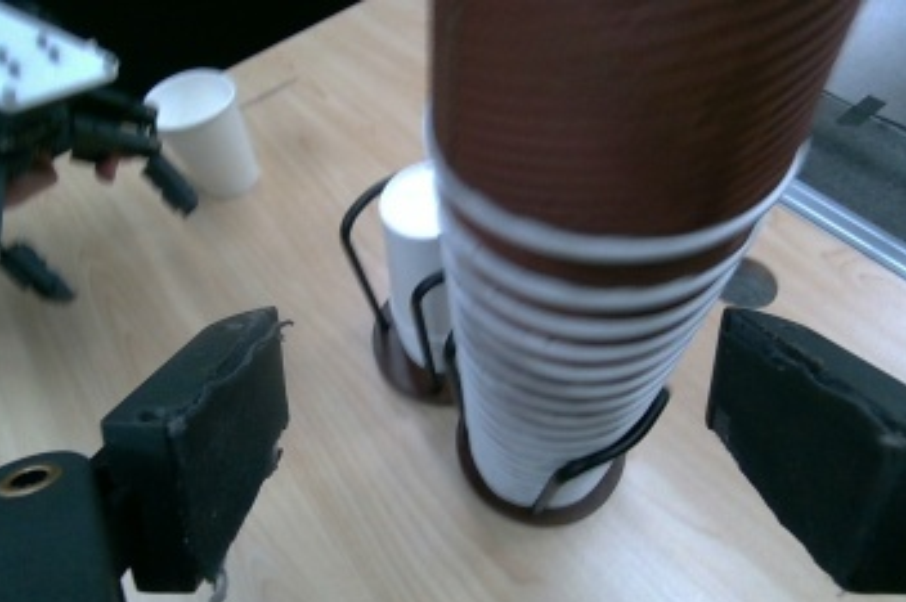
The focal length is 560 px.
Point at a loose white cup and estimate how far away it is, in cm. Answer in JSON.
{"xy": [204, 124], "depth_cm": 45.7}
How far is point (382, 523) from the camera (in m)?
0.35
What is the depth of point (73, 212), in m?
0.53
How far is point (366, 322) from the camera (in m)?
0.43
